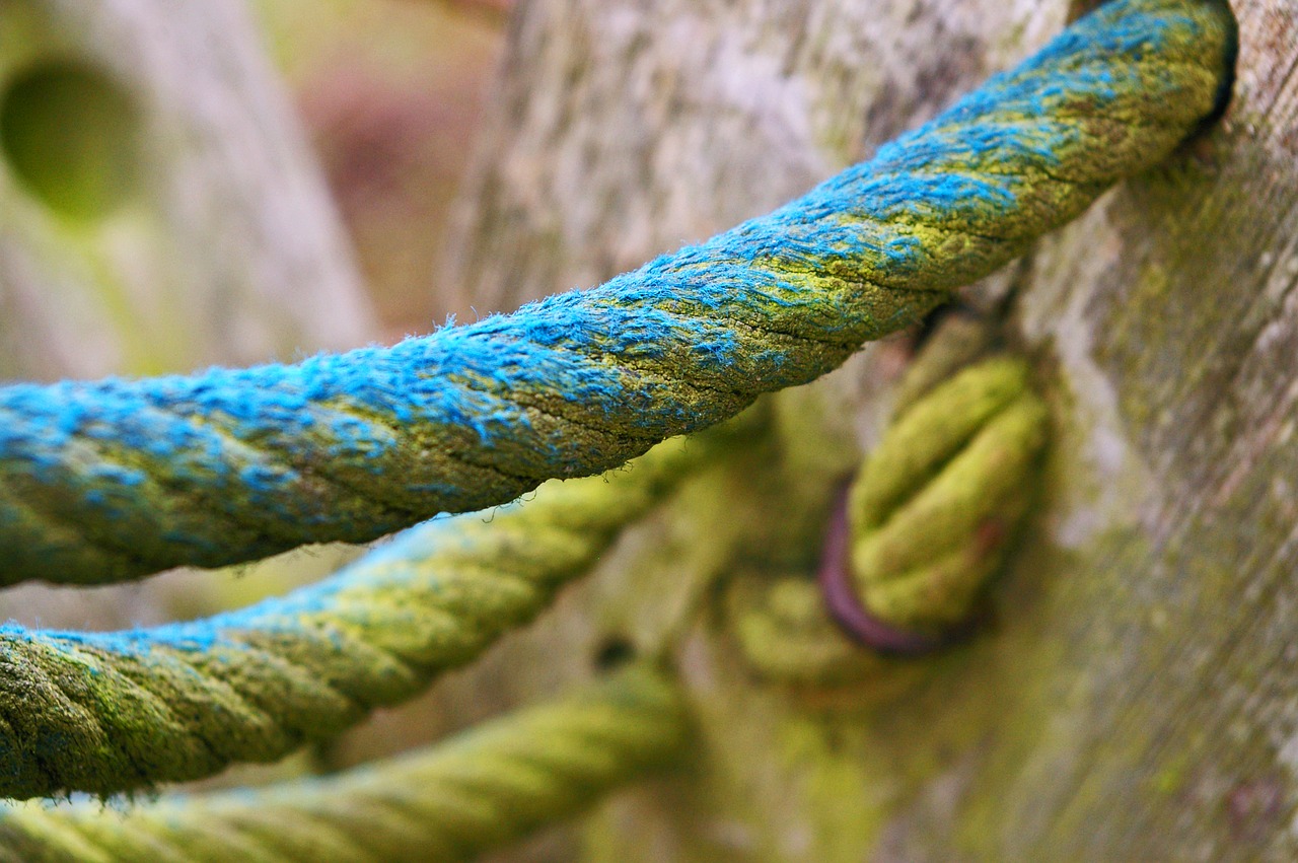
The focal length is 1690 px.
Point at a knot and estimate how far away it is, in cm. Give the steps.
Position in the image: (937, 508)
Endpoints: (862, 640), (1020, 360)
Apparent size = sqrt((1020 - 862)^2 + (640 - 360)^2) = 322 px
Actual size: about 5.0 cm
Distance from the camera = focal length * actual size / apparent size = 1690 * 5.0 / 322 = 26.2 cm
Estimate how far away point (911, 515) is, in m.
0.261
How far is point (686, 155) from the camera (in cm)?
30.9
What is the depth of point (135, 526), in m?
0.177
